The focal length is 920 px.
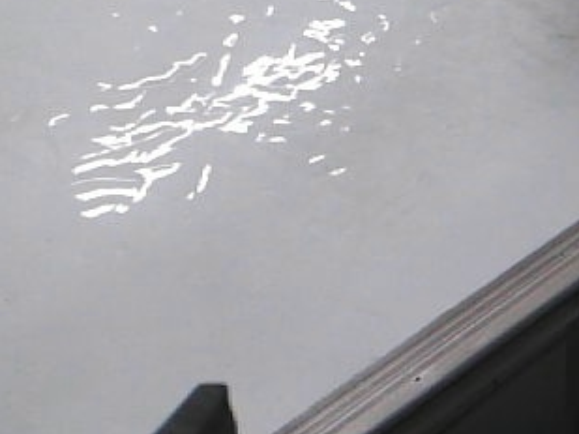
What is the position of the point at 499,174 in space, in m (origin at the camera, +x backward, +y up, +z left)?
(-0.310, 0.014, -0.072)

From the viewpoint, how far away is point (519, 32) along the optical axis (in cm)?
30.7

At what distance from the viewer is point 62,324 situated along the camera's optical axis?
0.895 ft

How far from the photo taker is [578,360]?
0.473 m

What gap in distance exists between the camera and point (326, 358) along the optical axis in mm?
298

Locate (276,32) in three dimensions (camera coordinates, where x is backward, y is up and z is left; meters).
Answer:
(-0.284, 0.057, 0.004)

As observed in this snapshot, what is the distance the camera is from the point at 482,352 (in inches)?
12.20

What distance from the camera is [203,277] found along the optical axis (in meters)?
0.284

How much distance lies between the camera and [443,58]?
0.986 feet

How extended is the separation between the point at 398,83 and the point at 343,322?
0.080m

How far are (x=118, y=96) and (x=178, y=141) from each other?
0.069 ft

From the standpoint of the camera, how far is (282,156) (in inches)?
11.33

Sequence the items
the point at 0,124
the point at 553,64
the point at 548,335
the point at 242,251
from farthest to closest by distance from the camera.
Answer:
the point at 548,335 → the point at 553,64 → the point at 242,251 → the point at 0,124

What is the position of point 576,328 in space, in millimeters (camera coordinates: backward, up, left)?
(-443, -55, -141)

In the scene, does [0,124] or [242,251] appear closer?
[0,124]

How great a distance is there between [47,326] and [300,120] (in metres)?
0.094

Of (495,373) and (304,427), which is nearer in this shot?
(304,427)

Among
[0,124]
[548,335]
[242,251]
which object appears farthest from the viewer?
[548,335]

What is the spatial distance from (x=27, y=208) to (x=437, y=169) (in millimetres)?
126

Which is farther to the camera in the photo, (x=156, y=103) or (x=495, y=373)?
(x=495, y=373)

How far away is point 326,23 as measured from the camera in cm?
28.8

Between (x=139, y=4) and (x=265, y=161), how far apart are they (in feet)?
0.191

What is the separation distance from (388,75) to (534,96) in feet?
0.181
